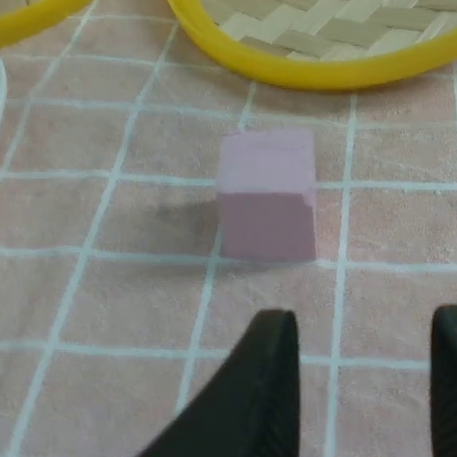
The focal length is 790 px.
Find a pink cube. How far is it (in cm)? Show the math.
Location: (265, 174)
Opposite edges: (266, 130), (266, 261)
Apparent span = 261 - 130 = 131 px
Physical span ≈ 4.8 cm
Depth = focal length × physical span / apparent span = 790 × 4.8 / 131 = 28.9 cm
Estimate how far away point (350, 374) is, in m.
0.258
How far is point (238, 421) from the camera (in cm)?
8.3
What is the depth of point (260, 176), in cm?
27.5
